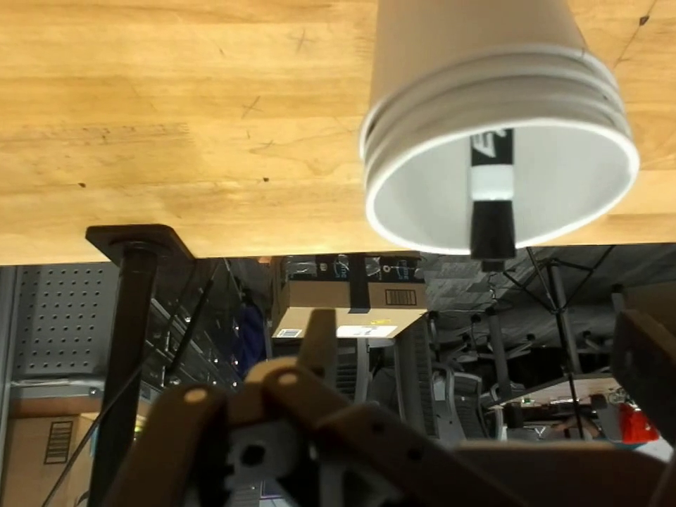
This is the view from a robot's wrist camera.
- Check if the marker is closer to camera than the spot at pixel (642,163). True or false?
- True
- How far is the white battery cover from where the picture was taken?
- Not in this picture
- What's the camera's distance to the spot at pixel (355,379)?
- 87.3 inches
